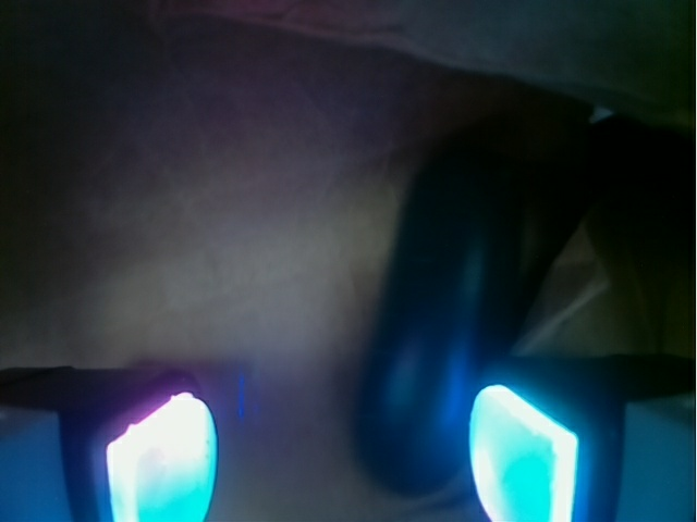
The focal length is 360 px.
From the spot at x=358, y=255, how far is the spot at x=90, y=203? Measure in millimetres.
about 65 millimetres
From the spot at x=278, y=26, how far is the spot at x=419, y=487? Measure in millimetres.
about 121 millimetres
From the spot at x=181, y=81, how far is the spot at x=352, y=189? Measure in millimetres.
about 50 millimetres
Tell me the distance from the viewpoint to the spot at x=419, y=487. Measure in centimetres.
about 9 centimetres
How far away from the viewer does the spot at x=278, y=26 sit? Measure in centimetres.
about 9 centimetres
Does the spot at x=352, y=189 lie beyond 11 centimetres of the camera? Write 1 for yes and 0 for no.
0
